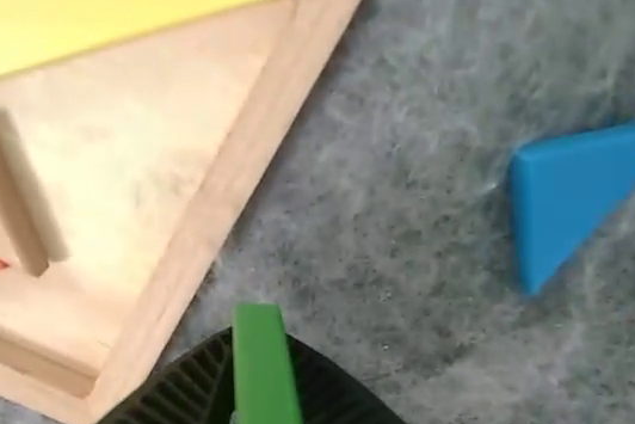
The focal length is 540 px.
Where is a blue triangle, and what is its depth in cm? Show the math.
Location: (567, 203)
Endpoints: (531, 142), (607, 214)
Apparent span = sqrt((607 - 531)^2 + (214 - 142)^2) = 105 px
True span ≈ 2.3 cm
Distance = focal length * true span / apparent span = 540 * 2.3 / 105 = 11.8 cm
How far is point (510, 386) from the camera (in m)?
0.146
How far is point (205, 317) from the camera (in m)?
0.139
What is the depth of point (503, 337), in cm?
14.1
